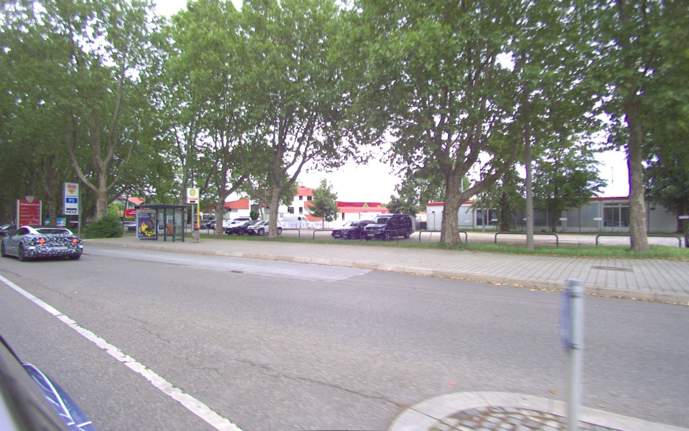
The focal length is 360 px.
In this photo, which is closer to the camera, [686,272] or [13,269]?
[686,272]

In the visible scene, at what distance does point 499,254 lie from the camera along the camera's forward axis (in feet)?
47.2

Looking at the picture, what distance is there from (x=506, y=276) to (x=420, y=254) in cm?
492

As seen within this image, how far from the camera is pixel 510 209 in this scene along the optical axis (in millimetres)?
37311

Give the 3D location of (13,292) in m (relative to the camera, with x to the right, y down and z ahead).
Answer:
(-6.41, 1.50, 7.05)

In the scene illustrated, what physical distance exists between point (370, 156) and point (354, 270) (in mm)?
19629

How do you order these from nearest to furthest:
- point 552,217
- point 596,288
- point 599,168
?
1. point 596,288
2. point 599,168
3. point 552,217

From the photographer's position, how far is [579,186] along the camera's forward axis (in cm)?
3202

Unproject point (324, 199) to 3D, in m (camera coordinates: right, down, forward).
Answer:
(-2.14, -2.08, 50.62)

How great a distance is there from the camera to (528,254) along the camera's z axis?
48.7 ft

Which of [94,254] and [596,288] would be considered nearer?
[596,288]

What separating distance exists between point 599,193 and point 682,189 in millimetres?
5254

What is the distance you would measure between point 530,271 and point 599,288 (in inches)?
74.3

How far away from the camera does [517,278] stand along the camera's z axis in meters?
9.16

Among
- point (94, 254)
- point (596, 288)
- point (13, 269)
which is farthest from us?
point (94, 254)

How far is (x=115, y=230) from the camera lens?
30.7 meters

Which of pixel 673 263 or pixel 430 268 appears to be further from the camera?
pixel 673 263

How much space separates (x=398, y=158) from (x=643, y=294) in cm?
1389

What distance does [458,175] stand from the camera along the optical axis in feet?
63.5

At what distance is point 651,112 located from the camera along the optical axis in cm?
1426

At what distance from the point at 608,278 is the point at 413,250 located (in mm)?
8138

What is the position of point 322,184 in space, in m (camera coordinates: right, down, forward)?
(-2.52, -4.20, 52.44)

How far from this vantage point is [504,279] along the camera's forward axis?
9304mm
